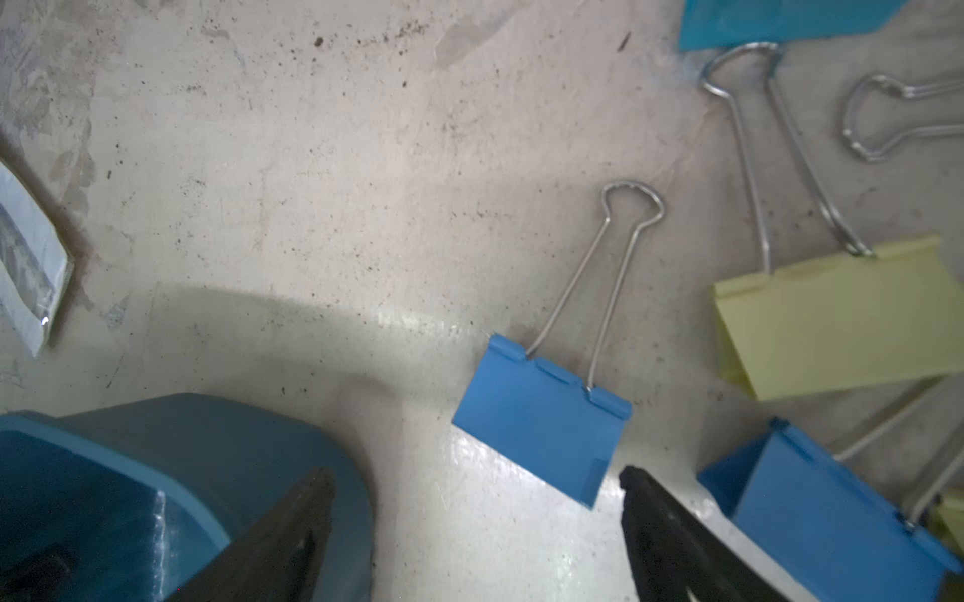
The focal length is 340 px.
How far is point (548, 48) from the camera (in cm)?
12.4
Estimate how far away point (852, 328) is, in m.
0.089
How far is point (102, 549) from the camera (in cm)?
17.6
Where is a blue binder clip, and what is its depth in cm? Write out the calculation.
Pixel: (550, 421)
Opposite edges: (521, 466), (650, 187)
Apparent span = √((650 - 521)² + (466 - 187)²) = 307 px
True span ≈ 9.8 cm
Depth = focal length × true span / apparent span = 340 × 9.8 / 307 = 10.9 cm
